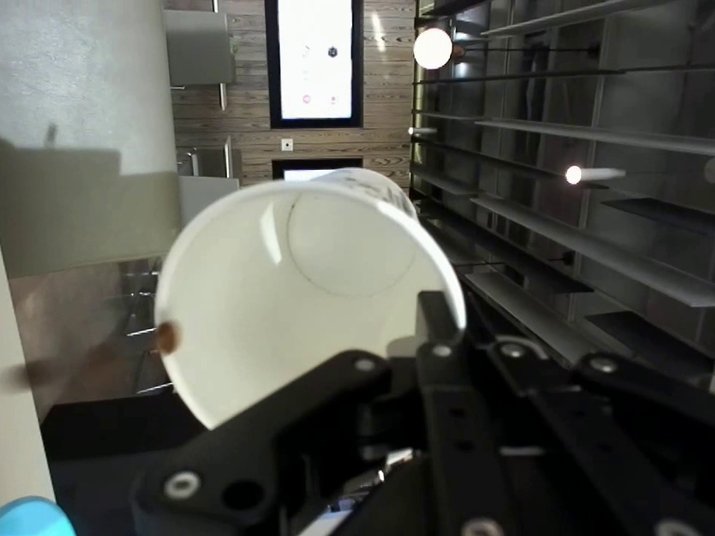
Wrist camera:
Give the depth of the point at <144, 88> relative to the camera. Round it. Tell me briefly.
Around 0.5 metres.
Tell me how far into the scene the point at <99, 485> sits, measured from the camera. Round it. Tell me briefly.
2.4 metres.
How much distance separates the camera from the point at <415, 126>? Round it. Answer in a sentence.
It's roughly 4.0 metres from the lens.
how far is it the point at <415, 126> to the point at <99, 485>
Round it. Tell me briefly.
Around 3.0 metres.
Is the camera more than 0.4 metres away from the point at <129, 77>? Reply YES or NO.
YES
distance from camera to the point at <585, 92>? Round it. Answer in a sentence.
That's 2.9 metres.
